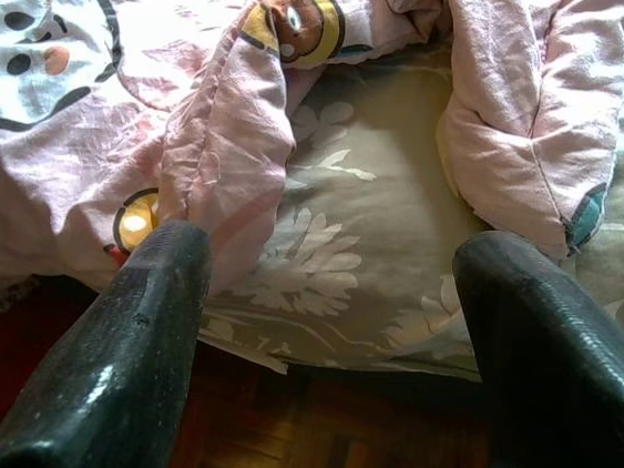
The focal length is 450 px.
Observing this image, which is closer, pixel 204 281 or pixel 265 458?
pixel 204 281

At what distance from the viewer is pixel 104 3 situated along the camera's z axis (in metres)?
0.39

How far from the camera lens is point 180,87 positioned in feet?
1.09

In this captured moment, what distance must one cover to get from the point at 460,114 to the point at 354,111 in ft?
0.27

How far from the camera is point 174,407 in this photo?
73 mm

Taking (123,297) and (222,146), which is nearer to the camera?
(123,297)

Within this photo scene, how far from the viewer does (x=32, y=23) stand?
0.38m

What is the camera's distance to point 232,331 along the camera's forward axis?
430 millimetres

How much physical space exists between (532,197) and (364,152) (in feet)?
0.36

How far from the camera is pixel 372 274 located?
0.961ft

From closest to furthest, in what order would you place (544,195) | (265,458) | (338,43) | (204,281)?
1. (204,281)
2. (544,195)
3. (338,43)
4. (265,458)

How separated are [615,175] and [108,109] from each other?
34.8cm

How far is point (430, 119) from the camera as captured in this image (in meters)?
0.29

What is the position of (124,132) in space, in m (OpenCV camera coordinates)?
(-0.140, -0.076, 0.325)

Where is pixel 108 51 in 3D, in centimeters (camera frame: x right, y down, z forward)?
(-17.1, -15.3, 36.3)

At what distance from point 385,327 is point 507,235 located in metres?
0.23

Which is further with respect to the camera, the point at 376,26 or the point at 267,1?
the point at 376,26

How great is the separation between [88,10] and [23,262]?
22.9 cm

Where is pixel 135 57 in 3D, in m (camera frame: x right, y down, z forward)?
(-0.145, -0.146, 0.358)

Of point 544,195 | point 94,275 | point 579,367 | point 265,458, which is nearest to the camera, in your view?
point 579,367

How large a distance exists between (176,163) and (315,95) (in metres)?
0.12

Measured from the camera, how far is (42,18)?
384 mm

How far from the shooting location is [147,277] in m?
0.07
